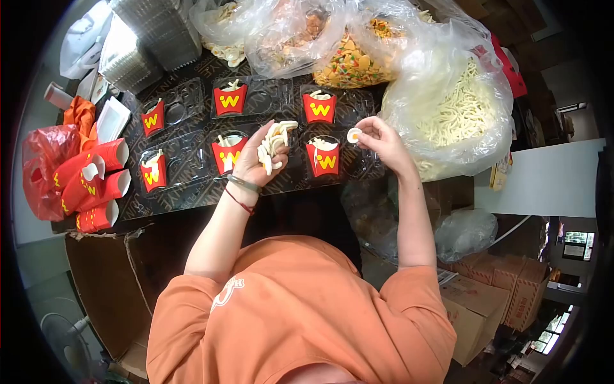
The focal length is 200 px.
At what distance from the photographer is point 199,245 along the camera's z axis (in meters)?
0.301

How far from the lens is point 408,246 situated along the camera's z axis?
1.136 ft

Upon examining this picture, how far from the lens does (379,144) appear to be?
13.33 inches

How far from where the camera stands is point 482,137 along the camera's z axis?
1.130ft

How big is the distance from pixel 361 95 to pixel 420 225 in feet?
1.192

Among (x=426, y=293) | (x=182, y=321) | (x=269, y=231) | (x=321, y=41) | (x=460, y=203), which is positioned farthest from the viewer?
(x=460, y=203)

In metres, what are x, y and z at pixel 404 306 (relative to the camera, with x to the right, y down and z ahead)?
(0.138, 0.165, 0.236)

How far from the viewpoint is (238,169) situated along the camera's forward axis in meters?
0.315

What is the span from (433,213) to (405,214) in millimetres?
603

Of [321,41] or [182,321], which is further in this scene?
[321,41]

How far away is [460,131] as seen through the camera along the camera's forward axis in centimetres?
40.7

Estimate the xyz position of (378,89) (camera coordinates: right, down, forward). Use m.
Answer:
(0.191, -0.306, 0.480)

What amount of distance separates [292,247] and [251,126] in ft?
0.917

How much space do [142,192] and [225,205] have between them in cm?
26.7

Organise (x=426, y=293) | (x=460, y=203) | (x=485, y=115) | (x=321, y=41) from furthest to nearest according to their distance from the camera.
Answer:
1. (x=460, y=203)
2. (x=485, y=115)
3. (x=321, y=41)
4. (x=426, y=293)

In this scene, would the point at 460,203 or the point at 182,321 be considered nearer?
the point at 182,321

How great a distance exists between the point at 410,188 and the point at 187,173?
465mm

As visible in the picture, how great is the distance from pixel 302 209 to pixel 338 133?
268 mm

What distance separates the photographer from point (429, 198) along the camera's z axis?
0.781 m

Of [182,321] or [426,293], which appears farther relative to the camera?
[426,293]

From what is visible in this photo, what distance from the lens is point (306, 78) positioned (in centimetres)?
44.8

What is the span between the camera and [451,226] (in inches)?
43.00

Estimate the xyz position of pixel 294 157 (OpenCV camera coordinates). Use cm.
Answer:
(-3.8, -8.5, 42.2)
